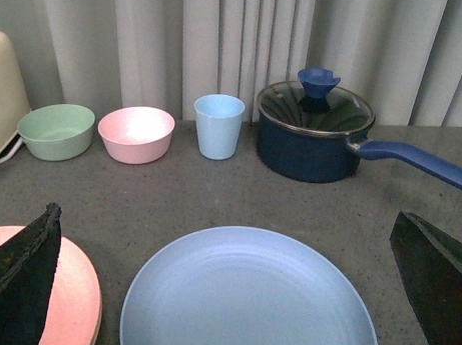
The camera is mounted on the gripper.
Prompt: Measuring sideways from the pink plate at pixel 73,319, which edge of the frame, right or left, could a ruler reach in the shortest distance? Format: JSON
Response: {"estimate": "left"}

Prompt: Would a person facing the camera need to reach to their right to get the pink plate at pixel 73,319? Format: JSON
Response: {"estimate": "yes"}

